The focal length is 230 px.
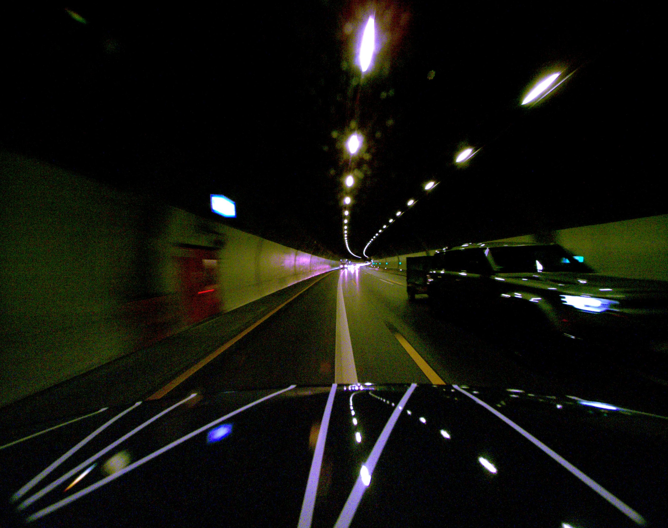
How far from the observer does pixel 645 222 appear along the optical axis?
9541mm

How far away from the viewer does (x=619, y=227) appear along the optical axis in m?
10.4

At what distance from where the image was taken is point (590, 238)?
11.8 m

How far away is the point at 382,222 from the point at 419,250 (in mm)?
7664

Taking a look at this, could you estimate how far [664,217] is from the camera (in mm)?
8977

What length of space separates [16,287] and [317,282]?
749 inches

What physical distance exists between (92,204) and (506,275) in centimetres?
857

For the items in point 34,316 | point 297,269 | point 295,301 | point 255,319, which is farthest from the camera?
point 297,269

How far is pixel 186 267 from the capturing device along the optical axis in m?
6.35

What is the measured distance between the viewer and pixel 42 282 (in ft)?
10.7

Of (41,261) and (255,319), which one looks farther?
(255,319)

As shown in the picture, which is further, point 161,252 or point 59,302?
point 161,252

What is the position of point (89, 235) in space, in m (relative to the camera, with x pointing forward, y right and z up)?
(3.81, -3.99, 0.50)

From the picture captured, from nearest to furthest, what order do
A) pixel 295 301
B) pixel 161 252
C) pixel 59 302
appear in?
pixel 59 302
pixel 161 252
pixel 295 301

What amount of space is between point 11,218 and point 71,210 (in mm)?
665

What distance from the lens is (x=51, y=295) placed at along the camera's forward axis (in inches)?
131

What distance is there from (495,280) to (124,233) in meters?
7.82

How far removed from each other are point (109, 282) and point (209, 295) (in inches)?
126

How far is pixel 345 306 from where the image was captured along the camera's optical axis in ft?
32.1

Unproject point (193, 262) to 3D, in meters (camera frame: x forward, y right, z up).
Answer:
(6.66, -4.03, 0.12)

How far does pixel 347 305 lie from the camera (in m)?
9.82

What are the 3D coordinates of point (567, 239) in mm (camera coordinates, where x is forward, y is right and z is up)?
(12935, 12802, 1509)
